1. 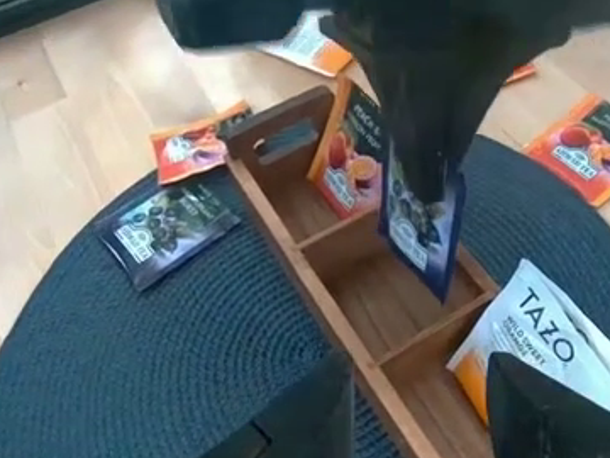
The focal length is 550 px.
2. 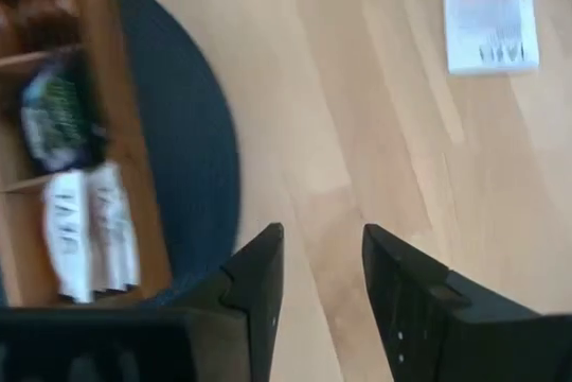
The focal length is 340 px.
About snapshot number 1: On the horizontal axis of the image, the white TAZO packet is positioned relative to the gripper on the right.
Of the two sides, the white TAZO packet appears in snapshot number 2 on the left.
